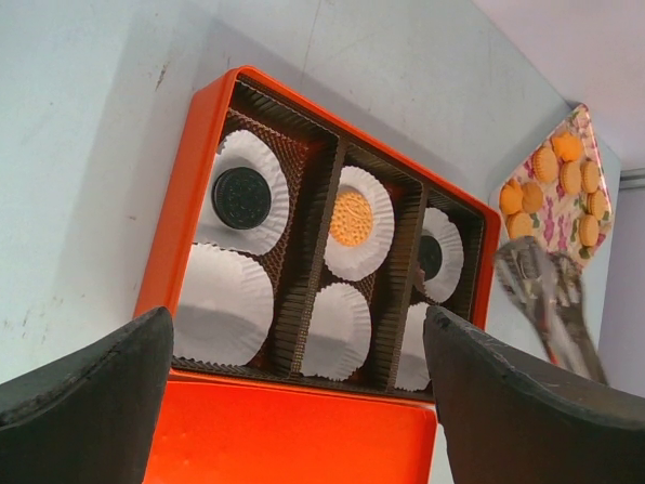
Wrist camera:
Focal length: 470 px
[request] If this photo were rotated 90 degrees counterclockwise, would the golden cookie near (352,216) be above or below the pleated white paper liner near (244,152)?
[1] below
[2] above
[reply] 2
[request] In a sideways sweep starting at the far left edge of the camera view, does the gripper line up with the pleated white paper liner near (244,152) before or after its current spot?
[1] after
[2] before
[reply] 2
